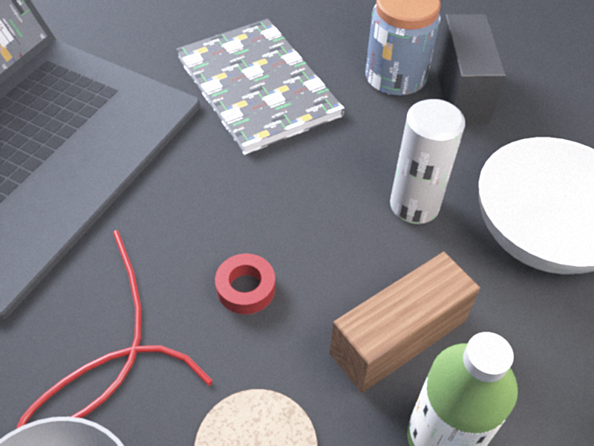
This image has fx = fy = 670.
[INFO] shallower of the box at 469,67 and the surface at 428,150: the surface at 428,150
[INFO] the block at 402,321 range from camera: 22.4in
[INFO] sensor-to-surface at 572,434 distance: 22.7in
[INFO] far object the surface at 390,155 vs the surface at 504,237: the surface at 390,155
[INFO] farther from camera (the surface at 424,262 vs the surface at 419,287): the surface at 424,262
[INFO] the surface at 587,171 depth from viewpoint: 27.9in
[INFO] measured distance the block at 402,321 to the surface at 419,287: 1.5in
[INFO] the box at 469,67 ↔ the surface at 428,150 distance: 7.3in
